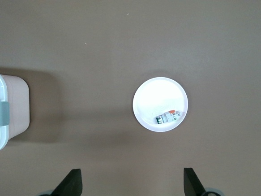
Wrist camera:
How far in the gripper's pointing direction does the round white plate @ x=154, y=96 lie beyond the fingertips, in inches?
Still 17.0 in.
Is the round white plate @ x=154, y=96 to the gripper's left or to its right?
Hmm, right.
